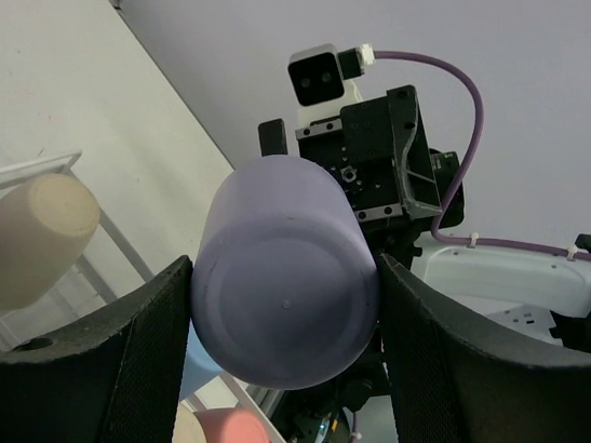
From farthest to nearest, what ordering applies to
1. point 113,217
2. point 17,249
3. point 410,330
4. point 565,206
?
1. point 565,206
2. point 113,217
3. point 17,249
4. point 410,330

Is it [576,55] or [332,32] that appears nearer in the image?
[576,55]

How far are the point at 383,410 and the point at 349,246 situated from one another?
70.3 cm

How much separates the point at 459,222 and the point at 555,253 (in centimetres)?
10.5

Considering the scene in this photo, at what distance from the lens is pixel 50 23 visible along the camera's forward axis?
595 millimetres

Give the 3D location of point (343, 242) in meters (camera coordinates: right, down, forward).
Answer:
(0.014, 0.006, 0.127)

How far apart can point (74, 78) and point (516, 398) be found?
661mm

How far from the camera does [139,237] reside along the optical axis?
529 mm

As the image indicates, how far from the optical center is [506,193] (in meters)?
0.72

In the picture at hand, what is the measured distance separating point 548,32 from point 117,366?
73.8cm

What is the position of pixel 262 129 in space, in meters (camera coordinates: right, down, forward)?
(-0.027, -0.075, 0.343)

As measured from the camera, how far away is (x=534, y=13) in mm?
613

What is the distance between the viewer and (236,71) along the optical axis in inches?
31.34

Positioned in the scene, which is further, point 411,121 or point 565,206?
point 565,206

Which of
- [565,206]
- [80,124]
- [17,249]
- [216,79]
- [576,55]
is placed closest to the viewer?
[17,249]

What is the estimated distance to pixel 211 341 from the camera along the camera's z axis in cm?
13.3

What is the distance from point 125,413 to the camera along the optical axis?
0.277ft

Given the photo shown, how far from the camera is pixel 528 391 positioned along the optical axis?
5.4 cm

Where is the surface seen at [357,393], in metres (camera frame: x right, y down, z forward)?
(0.076, 0.212, 0.526)

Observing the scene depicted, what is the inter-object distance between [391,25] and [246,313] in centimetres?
67.3

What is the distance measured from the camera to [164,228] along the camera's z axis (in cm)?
56.8

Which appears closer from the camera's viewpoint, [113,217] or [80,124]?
[113,217]

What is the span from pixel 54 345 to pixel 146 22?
89.0 centimetres
